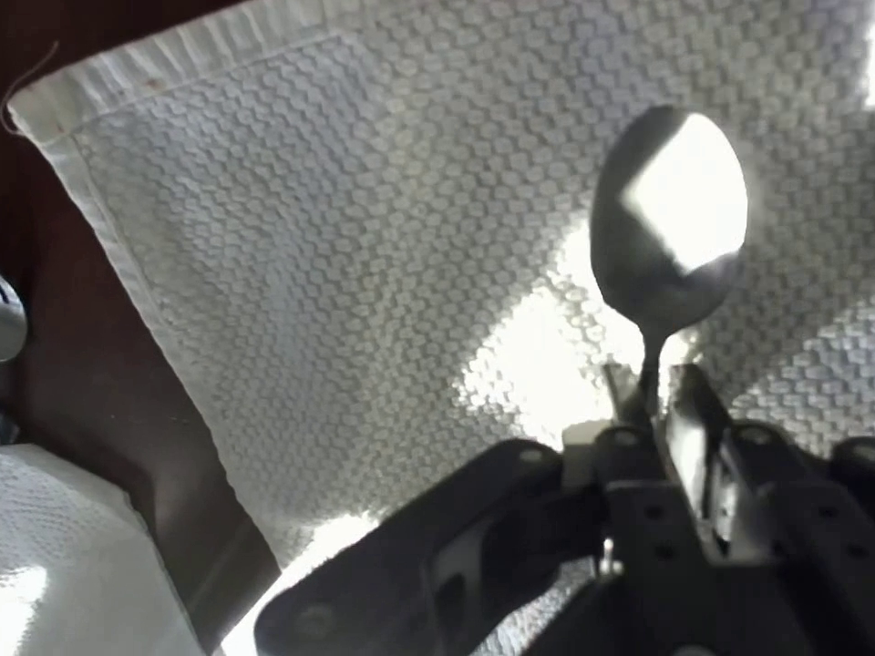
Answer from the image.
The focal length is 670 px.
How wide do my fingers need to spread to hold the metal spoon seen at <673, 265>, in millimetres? about 32 mm
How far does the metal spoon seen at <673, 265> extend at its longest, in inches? about 1.9 in
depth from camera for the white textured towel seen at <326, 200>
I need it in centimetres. about 17.1 cm
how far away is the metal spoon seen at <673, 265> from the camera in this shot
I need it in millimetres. about 140 mm
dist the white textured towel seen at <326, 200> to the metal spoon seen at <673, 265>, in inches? about 3.5 in
